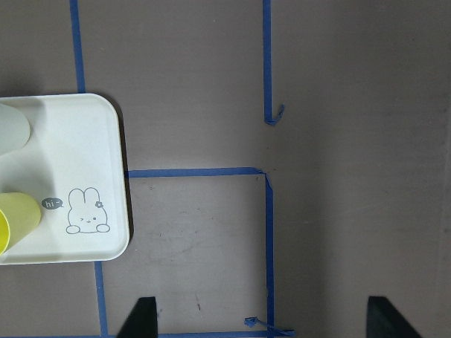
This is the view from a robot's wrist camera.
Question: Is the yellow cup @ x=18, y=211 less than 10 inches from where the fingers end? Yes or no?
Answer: no

